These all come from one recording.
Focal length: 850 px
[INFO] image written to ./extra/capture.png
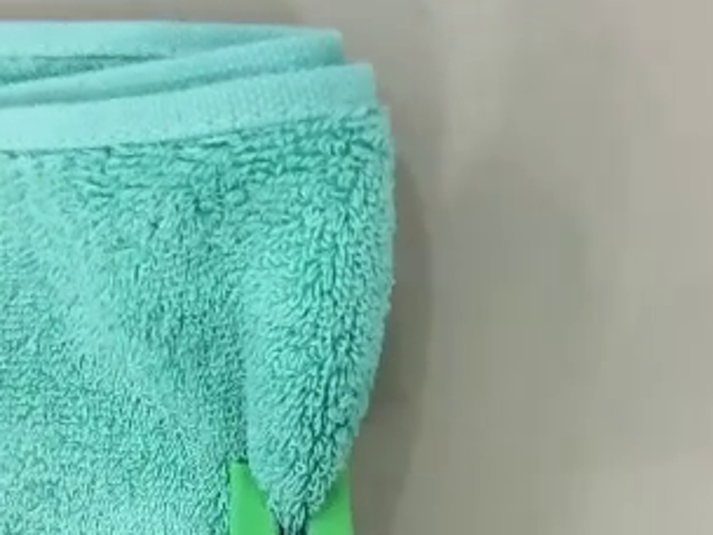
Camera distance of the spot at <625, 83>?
about 0.16 m
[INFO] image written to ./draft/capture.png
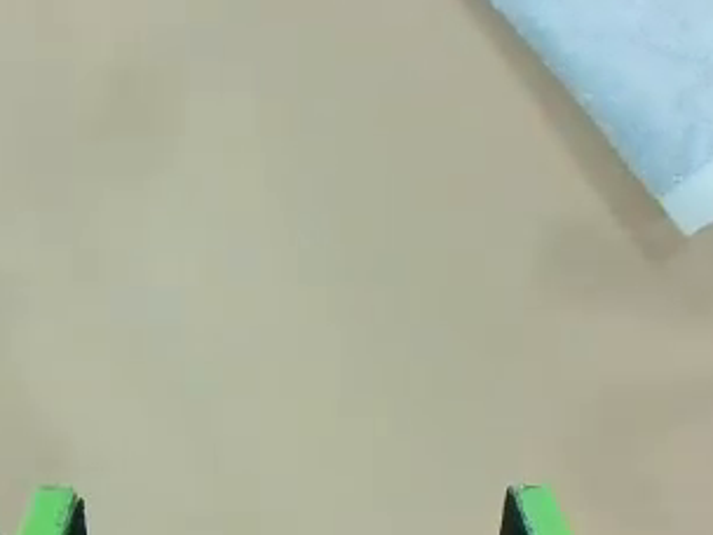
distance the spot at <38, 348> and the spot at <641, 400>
about 0.26 m
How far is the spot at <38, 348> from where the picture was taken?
about 0.37 m
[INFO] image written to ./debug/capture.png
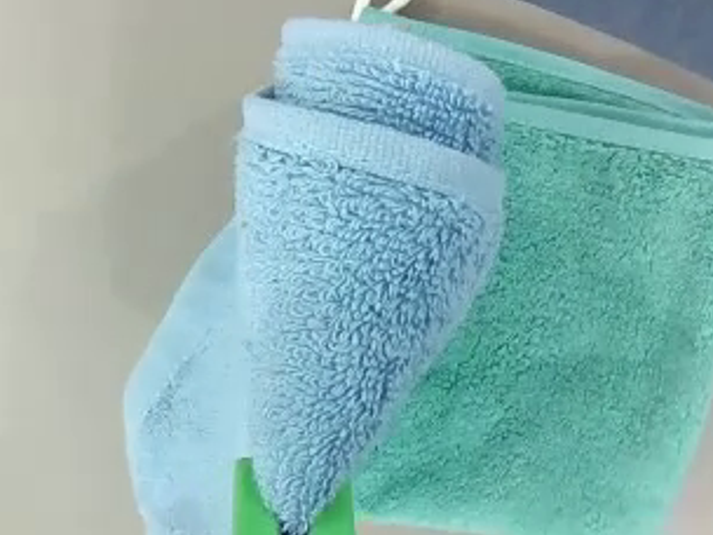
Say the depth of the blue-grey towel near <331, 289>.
about 0.13 m
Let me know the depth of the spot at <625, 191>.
about 0.28 m
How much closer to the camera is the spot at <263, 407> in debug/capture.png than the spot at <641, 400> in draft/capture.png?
0.20 m
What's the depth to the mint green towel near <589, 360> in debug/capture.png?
about 0.30 m
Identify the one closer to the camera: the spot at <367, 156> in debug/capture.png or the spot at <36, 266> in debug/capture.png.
the spot at <367, 156> in debug/capture.png
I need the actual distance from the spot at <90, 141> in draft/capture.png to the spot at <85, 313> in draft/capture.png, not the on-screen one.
about 0.08 m
